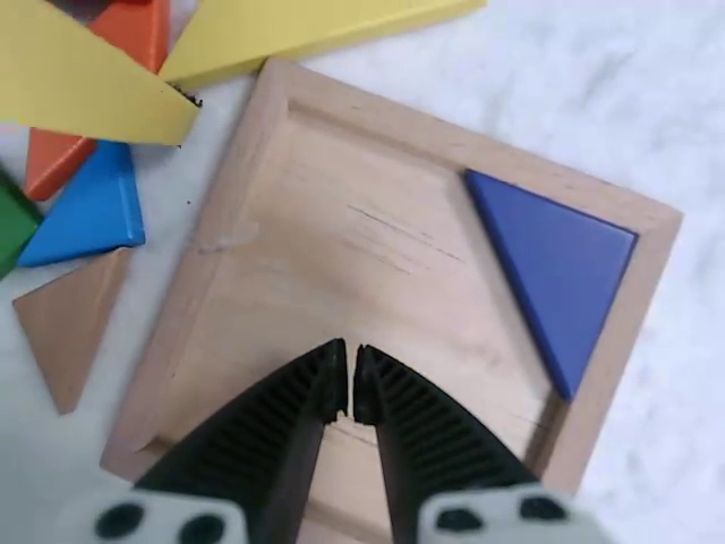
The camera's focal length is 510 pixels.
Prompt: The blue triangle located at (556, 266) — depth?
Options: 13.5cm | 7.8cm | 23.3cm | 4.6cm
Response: 13.5cm

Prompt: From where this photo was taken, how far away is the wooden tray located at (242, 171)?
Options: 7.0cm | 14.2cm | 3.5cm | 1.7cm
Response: 14.2cm

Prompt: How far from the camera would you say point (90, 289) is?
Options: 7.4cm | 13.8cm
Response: 13.8cm

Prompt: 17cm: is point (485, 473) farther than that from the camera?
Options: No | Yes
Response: No

